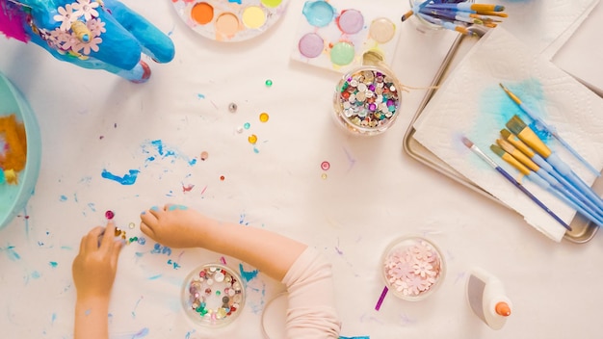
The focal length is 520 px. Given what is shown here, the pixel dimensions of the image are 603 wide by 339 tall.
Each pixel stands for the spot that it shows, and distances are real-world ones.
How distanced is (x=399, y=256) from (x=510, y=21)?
383mm

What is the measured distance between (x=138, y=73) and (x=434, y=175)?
459 millimetres

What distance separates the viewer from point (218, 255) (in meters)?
0.78

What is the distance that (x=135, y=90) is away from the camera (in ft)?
2.58

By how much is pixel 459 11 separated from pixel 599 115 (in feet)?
0.86

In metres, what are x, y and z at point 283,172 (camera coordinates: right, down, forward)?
(-0.03, 0.01, 0.78)

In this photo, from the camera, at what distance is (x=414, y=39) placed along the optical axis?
776 mm

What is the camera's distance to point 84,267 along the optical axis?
30.0 inches

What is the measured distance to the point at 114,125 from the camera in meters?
0.79

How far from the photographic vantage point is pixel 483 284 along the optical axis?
0.74 metres

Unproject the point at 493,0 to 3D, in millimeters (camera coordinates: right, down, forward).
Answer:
(286, -251, 767)

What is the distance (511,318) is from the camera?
0.77 meters

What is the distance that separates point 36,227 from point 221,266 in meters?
0.29

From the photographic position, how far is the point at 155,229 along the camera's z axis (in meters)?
0.76

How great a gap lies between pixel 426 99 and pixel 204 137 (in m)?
0.34

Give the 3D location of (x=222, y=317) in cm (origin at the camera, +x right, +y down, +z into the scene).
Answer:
(-12, 22, 77)

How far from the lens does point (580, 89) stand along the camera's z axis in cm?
74

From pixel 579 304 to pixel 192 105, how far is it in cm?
65
